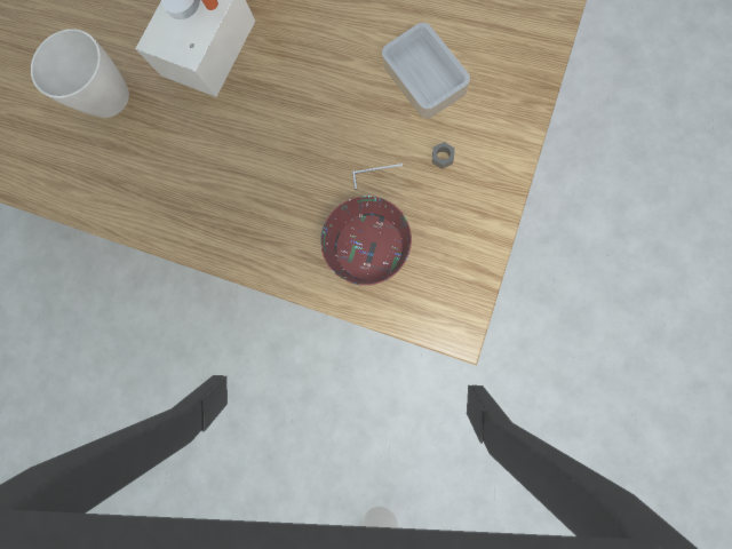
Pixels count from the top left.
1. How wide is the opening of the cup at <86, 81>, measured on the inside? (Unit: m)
0.087
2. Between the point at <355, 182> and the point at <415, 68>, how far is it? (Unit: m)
0.168
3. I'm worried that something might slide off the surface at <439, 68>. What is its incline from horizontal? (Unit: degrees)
1
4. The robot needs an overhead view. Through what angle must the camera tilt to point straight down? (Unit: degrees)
10
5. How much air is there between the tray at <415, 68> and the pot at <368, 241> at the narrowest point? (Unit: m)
0.130
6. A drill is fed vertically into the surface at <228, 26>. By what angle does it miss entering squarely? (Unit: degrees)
90
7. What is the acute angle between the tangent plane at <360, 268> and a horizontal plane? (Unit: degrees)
0
